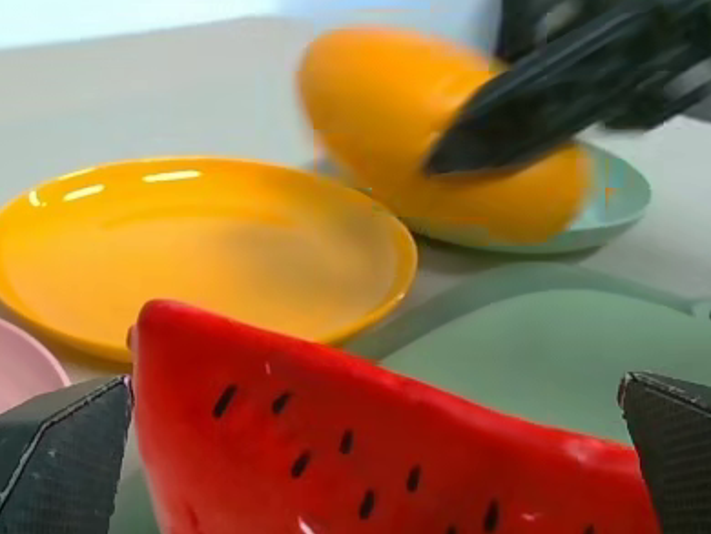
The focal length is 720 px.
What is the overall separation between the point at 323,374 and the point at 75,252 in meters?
0.22

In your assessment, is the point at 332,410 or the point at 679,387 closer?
the point at 679,387

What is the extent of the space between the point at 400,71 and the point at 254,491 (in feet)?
0.49

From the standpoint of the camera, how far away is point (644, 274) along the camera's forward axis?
0.38 meters

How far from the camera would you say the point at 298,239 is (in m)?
0.37

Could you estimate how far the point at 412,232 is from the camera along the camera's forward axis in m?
0.39

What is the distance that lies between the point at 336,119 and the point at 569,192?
3.47 inches

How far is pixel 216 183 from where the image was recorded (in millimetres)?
405

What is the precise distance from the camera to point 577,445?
0.13 meters

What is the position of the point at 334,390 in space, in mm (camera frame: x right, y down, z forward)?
(-4, 26, 146)

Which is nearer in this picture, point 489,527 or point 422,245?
point 489,527

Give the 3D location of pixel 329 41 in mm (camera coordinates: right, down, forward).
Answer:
(-10, -80, 263)

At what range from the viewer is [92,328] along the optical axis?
10.83 inches

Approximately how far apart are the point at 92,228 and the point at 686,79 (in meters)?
0.27

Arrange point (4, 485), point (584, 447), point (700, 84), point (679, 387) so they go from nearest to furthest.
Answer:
point (4, 485)
point (679, 387)
point (584, 447)
point (700, 84)

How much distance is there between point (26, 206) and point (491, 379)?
0.757 feet

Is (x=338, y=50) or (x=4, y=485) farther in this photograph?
(x=338, y=50)

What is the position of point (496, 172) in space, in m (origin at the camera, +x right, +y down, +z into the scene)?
(0.045, -0.030, 0.237)

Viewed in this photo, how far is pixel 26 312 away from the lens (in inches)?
10.40

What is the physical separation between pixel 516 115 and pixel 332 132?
6.6cm

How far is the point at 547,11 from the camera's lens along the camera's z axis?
0.871 ft

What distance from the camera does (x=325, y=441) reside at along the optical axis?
0.482ft

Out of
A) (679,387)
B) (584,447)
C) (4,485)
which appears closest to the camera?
(4,485)
